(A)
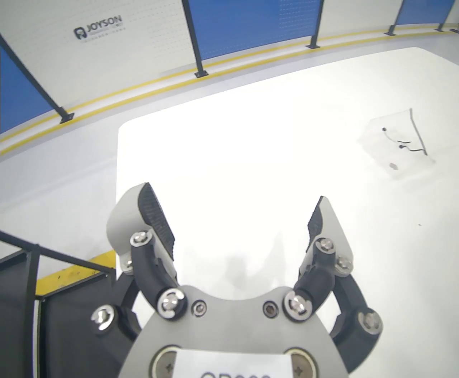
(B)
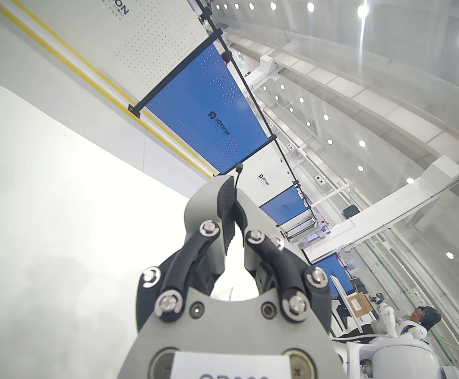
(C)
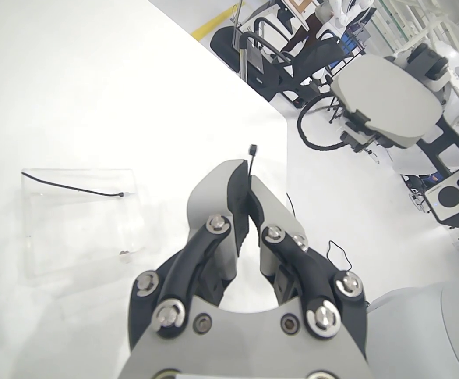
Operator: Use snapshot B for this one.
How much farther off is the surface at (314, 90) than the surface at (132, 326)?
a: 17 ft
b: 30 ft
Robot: a: 17 ft
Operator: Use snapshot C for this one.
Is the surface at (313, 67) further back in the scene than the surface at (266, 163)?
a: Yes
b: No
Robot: a: Yes
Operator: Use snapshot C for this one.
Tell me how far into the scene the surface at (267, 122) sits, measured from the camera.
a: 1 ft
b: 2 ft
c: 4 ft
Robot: b: 2 ft
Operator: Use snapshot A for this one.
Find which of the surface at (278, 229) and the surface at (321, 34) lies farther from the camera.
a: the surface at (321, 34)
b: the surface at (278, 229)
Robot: a: the surface at (321, 34)
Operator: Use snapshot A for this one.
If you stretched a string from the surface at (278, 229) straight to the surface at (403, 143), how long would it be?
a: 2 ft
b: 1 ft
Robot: b: 1 ft
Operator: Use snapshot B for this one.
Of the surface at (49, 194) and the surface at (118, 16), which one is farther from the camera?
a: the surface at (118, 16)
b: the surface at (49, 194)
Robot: a: the surface at (118, 16)
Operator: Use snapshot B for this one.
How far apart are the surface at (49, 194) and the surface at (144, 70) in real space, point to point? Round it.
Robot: 5 ft
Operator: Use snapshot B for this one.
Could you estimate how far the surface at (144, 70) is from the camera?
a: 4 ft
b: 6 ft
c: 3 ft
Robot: a: 4 ft
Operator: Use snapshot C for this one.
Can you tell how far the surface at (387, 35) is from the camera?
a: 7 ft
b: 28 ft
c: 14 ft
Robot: c: 14 ft
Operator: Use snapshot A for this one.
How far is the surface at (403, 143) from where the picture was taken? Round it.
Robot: 1 ft
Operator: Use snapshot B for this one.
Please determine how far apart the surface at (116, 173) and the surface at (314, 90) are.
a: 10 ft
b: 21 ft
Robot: b: 21 ft
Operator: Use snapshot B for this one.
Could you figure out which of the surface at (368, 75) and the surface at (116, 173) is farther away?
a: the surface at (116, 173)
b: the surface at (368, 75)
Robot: b: the surface at (368, 75)
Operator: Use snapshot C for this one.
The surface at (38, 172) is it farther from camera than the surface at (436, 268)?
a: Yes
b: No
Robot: b: No
